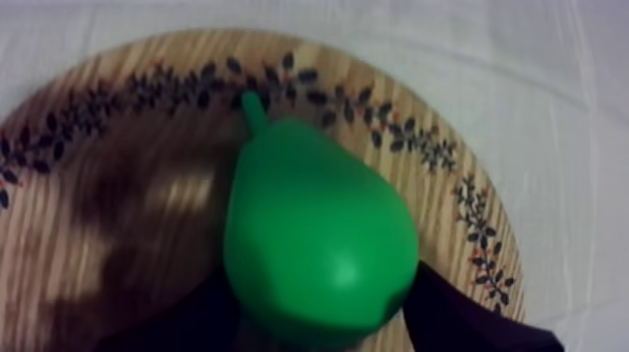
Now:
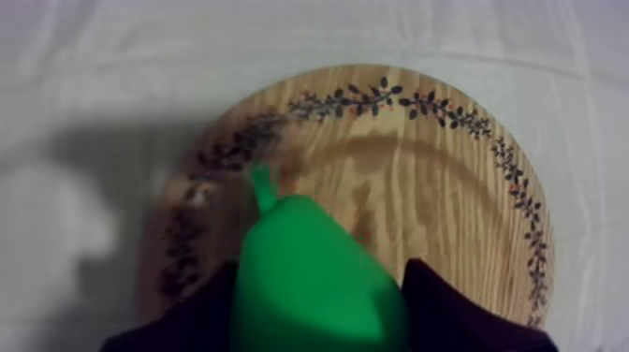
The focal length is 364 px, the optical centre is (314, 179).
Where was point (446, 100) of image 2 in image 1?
[390, 105]
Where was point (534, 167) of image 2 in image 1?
[514, 225]
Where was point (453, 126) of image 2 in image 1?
[395, 148]
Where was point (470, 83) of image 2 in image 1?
[435, 89]
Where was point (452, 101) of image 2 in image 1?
[399, 107]
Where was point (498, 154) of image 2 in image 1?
[462, 200]
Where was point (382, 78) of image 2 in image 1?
[286, 54]
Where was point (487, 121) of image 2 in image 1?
[452, 146]
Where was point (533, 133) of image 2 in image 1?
[517, 175]
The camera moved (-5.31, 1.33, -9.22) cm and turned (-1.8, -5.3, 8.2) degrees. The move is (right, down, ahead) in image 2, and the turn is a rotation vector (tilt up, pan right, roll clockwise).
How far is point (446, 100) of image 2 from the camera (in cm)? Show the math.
Match in image 1: (390, 105)
Lens distortion: too large to triangulate
Depth ≈ 25.2 cm
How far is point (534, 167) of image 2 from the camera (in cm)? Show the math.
Match in image 1: (514, 225)
Lens distortion: too large to triangulate
Depth ≈ 28.4 cm
